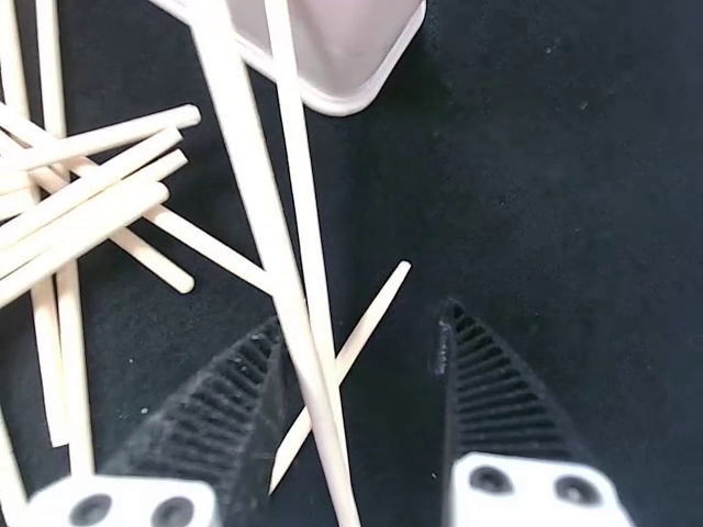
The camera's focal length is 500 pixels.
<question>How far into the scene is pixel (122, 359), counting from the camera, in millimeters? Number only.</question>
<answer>151</answer>
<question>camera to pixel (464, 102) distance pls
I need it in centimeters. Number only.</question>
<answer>19.4</answer>
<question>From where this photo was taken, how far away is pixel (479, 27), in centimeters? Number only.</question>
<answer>20.1</answer>
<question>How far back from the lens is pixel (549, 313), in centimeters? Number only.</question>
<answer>18.6</answer>
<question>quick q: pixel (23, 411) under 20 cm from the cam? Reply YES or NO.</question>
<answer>YES.</answer>
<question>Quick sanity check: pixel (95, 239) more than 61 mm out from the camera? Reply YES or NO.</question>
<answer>YES.</answer>
